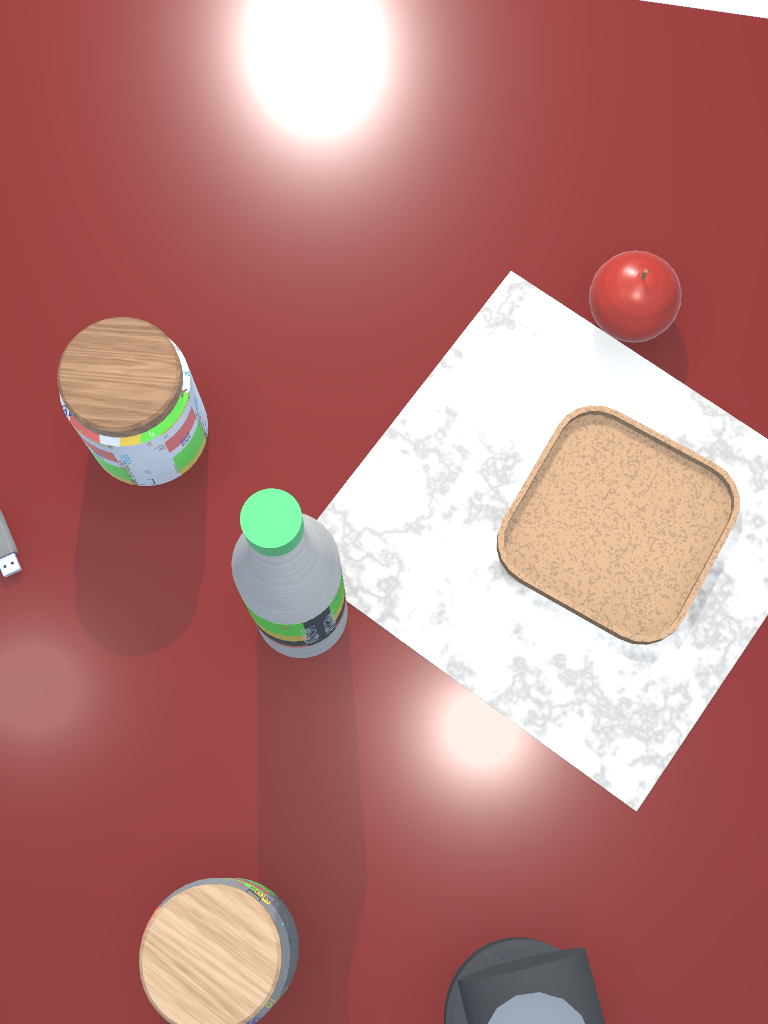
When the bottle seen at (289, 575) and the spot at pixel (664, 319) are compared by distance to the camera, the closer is the bottle seen at (289, 575).
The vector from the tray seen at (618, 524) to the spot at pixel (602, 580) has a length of 0.040 m.
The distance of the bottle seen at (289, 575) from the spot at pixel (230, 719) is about 0.191 m.
